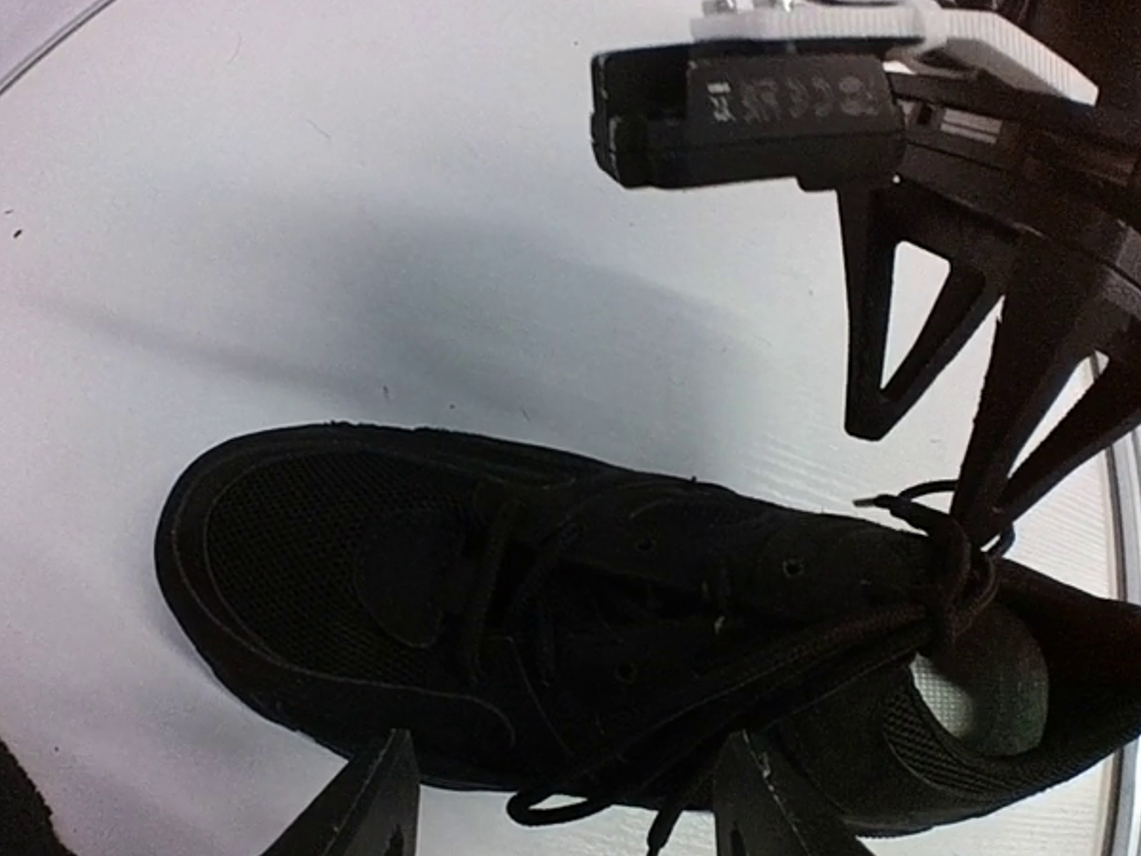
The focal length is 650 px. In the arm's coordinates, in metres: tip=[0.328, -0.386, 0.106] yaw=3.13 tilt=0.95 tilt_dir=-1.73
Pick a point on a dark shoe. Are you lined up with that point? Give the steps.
Dark shoe: pixel (573, 621)
Spot straight below the gripper: (544, 759)
Gap right in the image ≈ 0.004 m
Gap up in the image ≈ 0.028 m
Image right, in the arm's axes = (cos(yaw), sin(yaw)) = (cos(3.13), sin(3.13)) = (-1.000, 0.012)
Image up, in the arm's axes = (-sin(yaw), cos(yaw)) = (-0.012, -1.000)
Move = gap right × image right + gap up × image up = 0.004 × (-1.000, 0.012) + 0.028 × (-0.012, -1.000) = (-0.004, -0.028) m
New position = tip + move = (0.328, -0.386) + (-0.004, -0.028) = (0.324, -0.414) m
Length of the move = √((-0.004)² + (-0.028)²) = 0.028 m
Lined up (within 0.02 m)? 0.028 ≥ 0.02, so no
